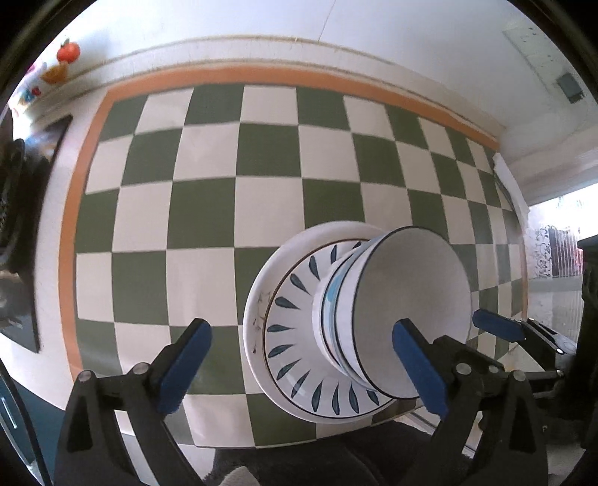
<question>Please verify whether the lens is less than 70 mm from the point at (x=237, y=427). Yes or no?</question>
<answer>No</answer>
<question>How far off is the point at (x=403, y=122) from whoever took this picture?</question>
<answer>281 mm</answer>
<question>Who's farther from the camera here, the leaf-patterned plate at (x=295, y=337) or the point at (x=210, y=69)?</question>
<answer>The point at (x=210, y=69)</answer>
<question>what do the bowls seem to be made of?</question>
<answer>Glazed ceramic or enamel, by the look of it</answer>
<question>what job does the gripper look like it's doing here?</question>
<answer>Stacking or unstacking dishes</answer>
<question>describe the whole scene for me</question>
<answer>A wrist or hand-held gripper with blue-padded fingers is over a green and cream checkered surface with an orange-brown border. Between the fingers is a tilted stack of bowls, sitting on a white plate with dark teardrop shapes around it. White walls surround the surface, with a dark glossy object at the left and a bright window at the right.</answer>
